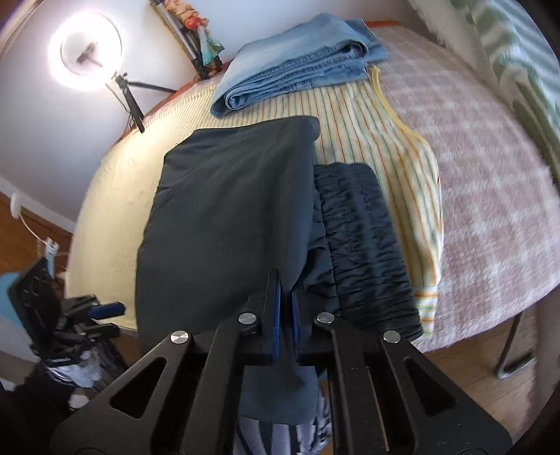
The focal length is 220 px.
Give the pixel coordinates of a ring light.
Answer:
[86, 53]

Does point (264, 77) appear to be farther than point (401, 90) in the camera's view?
Yes

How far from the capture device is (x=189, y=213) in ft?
0.666

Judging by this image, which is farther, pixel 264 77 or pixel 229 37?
pixel 229 37

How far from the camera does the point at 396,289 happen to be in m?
0.113

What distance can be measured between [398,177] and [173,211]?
0.751 feet

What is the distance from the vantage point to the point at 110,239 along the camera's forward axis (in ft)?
1.070

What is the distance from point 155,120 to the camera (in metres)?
0.456

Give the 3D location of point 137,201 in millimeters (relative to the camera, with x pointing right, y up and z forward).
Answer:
(-259, 34, 325)

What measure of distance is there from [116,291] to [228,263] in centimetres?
26.5

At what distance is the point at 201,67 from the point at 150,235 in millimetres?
431

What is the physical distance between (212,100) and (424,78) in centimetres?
32.4

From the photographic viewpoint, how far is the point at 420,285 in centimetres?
12.3

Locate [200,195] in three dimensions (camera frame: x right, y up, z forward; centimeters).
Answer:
(-8.1, 2.5, 20.5)

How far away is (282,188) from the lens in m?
0.154

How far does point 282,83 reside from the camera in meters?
0.258

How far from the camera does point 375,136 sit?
193 millimetres

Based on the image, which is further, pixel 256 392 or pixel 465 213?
pixel 465 213
